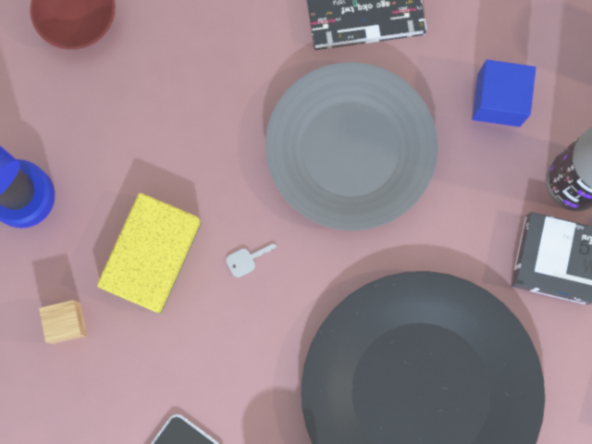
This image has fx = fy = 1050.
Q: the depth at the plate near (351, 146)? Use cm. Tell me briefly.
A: Roughly 114.4 centimetres from the viewpoint.
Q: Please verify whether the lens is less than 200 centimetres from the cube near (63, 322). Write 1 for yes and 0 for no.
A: 1
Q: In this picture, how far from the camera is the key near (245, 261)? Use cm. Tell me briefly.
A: About 112.4 centimetres from the camera.
